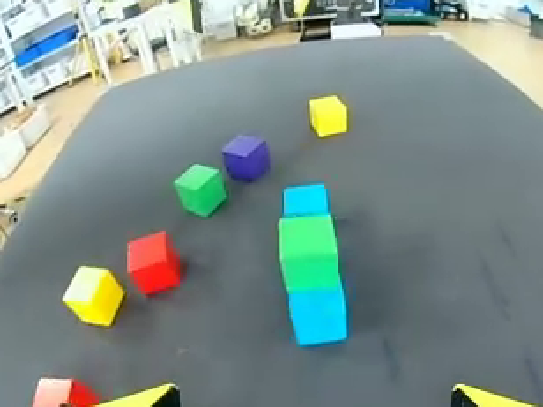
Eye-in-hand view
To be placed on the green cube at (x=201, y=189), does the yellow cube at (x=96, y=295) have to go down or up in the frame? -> up
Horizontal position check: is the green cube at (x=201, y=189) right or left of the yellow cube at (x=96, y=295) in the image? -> right
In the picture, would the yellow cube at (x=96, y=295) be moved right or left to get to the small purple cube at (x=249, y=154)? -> right
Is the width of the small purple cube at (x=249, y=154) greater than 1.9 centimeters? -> yes
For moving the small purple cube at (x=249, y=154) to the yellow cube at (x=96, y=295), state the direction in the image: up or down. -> down
